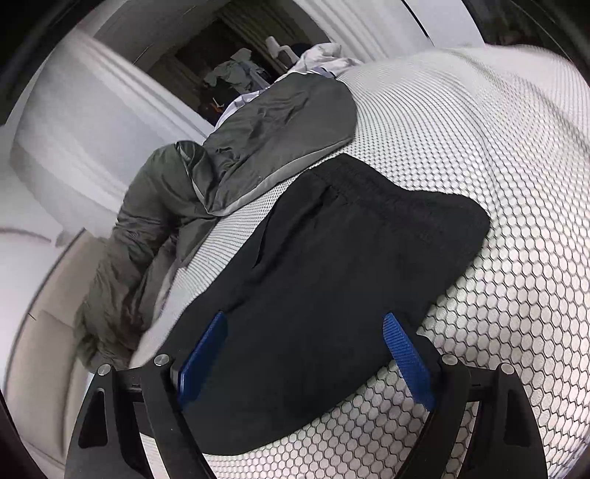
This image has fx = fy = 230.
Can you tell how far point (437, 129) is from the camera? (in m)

0.233

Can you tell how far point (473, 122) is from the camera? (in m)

0.191

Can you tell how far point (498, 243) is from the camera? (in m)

0.125

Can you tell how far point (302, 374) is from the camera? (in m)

0.163

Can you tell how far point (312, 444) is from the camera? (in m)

0.122

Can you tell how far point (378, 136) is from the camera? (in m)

0.315

